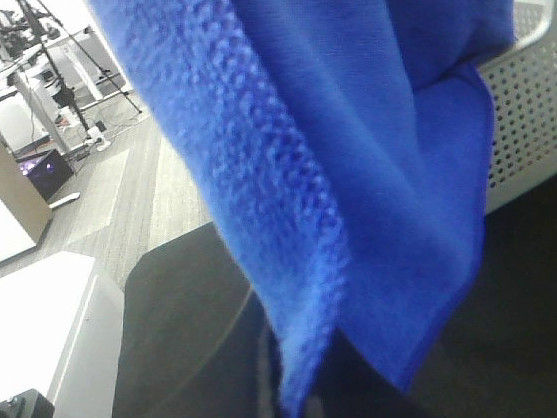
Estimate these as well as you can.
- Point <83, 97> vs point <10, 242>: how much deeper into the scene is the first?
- 1.49 meters
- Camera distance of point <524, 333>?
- 0.34 meters
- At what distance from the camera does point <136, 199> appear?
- 2.44 meters
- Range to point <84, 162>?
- 3.13 meters
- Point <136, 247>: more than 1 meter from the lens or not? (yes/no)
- yes
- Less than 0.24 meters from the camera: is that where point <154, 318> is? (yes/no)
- no
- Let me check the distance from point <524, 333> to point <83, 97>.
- 4.12 meters
